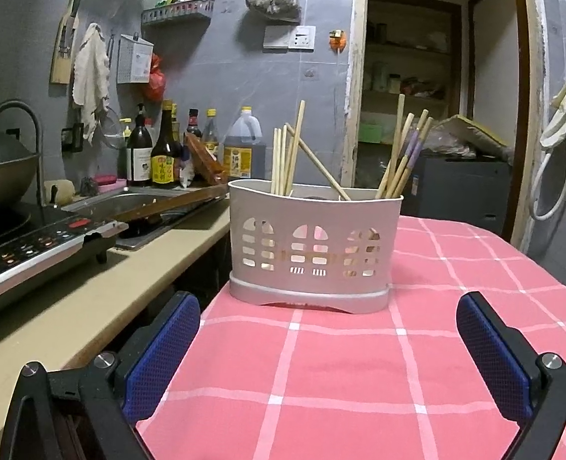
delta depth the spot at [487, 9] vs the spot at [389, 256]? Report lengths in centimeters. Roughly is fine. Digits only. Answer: 91
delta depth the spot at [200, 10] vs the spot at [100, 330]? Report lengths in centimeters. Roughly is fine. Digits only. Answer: 55
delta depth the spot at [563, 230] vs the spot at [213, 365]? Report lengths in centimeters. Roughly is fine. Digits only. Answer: 52
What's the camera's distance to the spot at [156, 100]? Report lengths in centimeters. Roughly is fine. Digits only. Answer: 98
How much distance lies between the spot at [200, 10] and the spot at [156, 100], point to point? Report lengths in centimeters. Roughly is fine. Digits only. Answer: 35
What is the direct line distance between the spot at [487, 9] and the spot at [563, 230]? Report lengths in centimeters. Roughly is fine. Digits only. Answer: 152
